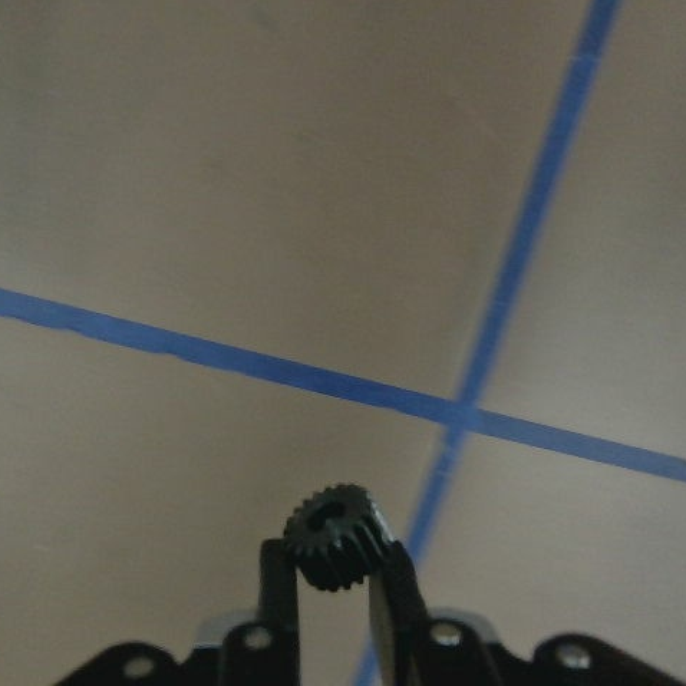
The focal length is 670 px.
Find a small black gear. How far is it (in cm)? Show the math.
Location: (339, 541)
Opposite edges: (299, 567), (376, 508)
Apparent size = √((376 − 299)² + (567 − 508)²) = 97 px
Real size ≈ 2.2 cm
Depth = focal length × real size ÷ apparent size = 670 × 2.2 ÷ 97 = 15.2 cm
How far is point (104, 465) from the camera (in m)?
0.259
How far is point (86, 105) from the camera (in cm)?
21.9
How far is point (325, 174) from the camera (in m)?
0.233
